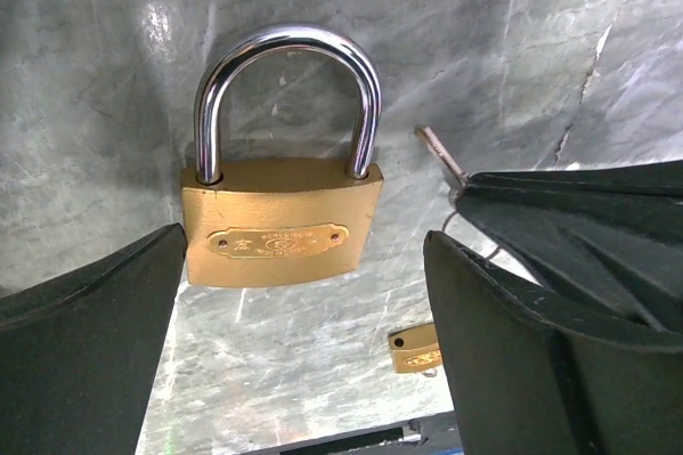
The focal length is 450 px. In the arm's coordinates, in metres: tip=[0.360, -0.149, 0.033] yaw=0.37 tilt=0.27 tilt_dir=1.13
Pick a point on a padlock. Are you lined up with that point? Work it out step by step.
Padlock: at (281, 236)
Spot straight below the gripper: (302, 227)
Gap right in the image ~ -0.008 m
Gap up in the image ~ -0.003 m
Image right, in the arm's axes = (cos(yaw), sin(yaw)) = (cos(0.37), sin(0.37)) = (0.932, 0.362)
Image up, in the arm's axes = (-sin(yaw), cos(yaw)) = (-0.362, 0.932)
Move = gap right * image right + gap up * image up = -0.008 * (0.932, 0.362) + (-0.003) * (-0.362, 0.932) = (-0.006, -0.006) m
Target = tip + move = (0.360, -0.149) + (-0.006, -0.006) = (0.354, -0.155) m
Length of the move = sqrt((-0.006)**2 + (-0.006)**2) = 0.008 m
Lined up (within 0.02 m)? 0.008 < 0.02, so yes
